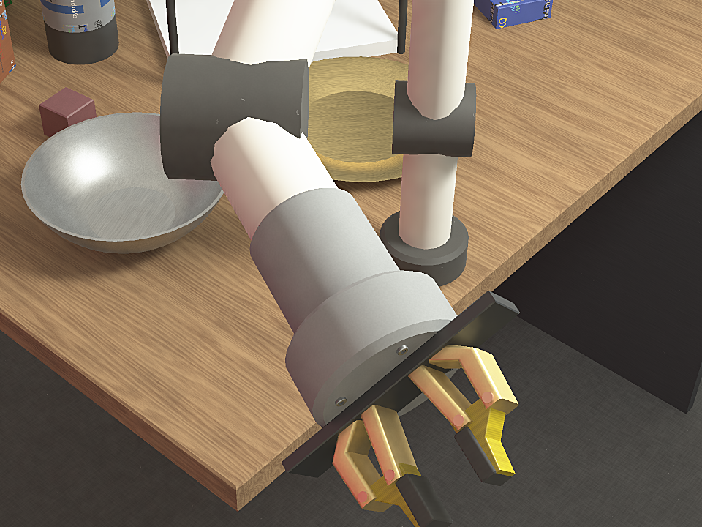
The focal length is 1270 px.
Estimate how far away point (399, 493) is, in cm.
50.6
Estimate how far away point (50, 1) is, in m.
1.309
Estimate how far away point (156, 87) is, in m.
1.325
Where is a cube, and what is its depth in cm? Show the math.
Location: (65, 110)
Edge pixels: (41, 119), (89, 98)
Span in pixels = √((89 - 41)² + (119 - 98)²) = 52 px
True span ≈ 5.2 cm
Distance from the camera = focal length × true span / span in pixels = 1270 × 5.2 / 52 = 127.0 cm
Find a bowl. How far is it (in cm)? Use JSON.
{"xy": [113, 187], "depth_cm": 119.4}
